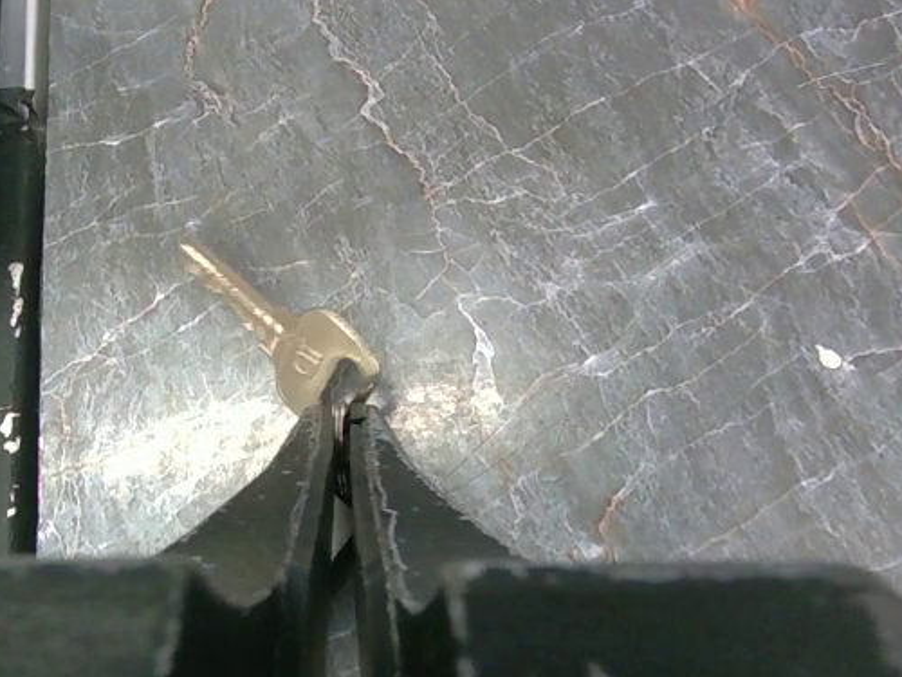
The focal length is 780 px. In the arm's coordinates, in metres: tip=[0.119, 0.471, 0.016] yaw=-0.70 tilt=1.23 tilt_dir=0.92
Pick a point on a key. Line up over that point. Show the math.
Key: pixel (307, 340)
Going straight down, the gripper lands at: (346, 428)
Error right in the picture ≈ -0.008 m
Error up in the picture ≈ 0.018 m
Picture right, in the arm's axes = (cos(yaw), sin(yaw)) = (cos(-0.70), sin(-0.70)) = (0.765, -0.644)
Picture up, in the arm's axes = (-sin(yaw), cos(yaw)) = (0.644, 0.765)
Move = error right * picture right + error up * picture up = -0.008 * (0.765, -0.644) + 0.018 * (0.644, 0.765) = (0.005, 0.019) m
New position = tip + move = (0.119, 0.471) + (0.005, 0.019) = (0.124, 0.490) m
Length of the move = sqrt(0.005^2 + 0.019^2) = 0.01965 m
Lined up before the move (within 0.02 m)? 0.01965 < 0.02, so yes
